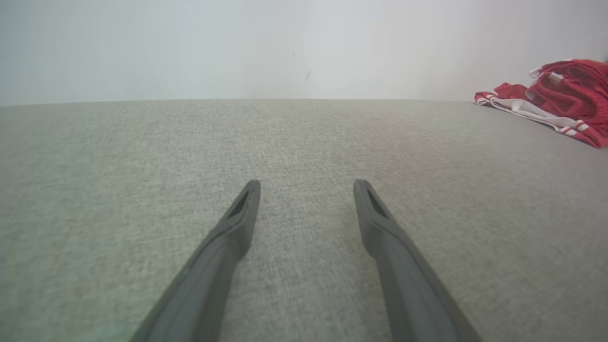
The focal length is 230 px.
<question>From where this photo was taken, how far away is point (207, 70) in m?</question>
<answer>The camera is 0.365 metres from point (207, 70).</answer>
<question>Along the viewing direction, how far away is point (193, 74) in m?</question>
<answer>Somewhere near 0.361 metres.</answer>
